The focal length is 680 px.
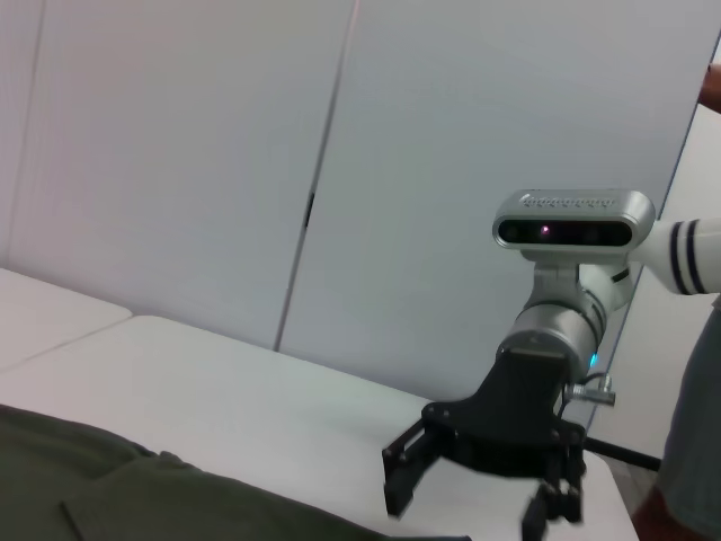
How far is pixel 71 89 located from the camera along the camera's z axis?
847mm

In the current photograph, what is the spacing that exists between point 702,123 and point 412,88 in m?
1.59

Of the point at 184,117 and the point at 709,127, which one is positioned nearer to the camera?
the point at 184,117

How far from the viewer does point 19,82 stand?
0.86 meters

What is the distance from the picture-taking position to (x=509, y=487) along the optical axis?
2.101 feet

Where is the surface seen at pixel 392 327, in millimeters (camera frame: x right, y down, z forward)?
(48, 63, 820)

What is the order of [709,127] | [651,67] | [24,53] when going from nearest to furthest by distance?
[651,67]
[24,53]
[709,127]

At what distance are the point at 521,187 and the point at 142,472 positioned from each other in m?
0.50

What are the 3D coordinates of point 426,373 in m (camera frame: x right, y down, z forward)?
(0.089, 0.119, 0.822)

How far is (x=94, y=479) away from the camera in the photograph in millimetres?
480

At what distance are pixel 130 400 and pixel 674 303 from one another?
96.75 inches

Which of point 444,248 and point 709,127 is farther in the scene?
point 709,127

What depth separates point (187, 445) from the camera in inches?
22.47

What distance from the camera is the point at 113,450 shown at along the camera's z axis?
507mm

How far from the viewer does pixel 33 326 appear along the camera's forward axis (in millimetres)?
740

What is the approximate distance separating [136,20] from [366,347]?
0.47 meters

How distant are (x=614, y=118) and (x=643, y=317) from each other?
2.12 meters

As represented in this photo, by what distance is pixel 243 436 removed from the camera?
61.1 centimetres

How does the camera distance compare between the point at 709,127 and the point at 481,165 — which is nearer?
the point at 481,165

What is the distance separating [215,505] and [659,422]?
264.2 cm

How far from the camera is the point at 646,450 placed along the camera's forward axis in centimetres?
277.2

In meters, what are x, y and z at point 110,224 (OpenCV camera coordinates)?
(-0.303, -0.062, 0.866)

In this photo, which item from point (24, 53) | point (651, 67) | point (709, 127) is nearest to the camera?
point (651, 67)
